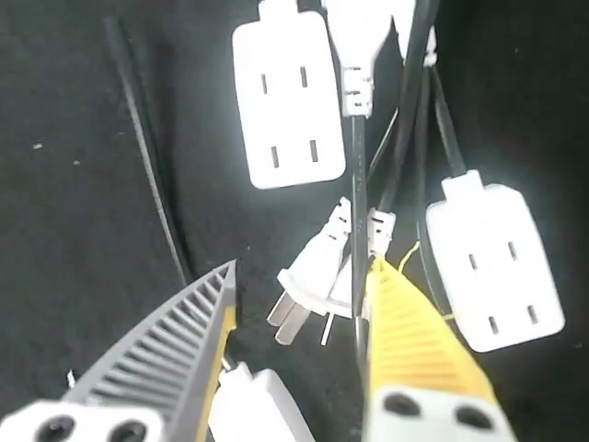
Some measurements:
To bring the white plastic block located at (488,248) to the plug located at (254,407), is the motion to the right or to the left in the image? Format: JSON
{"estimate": "left"}
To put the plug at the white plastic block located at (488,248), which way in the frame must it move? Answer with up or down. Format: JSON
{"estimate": "up"}
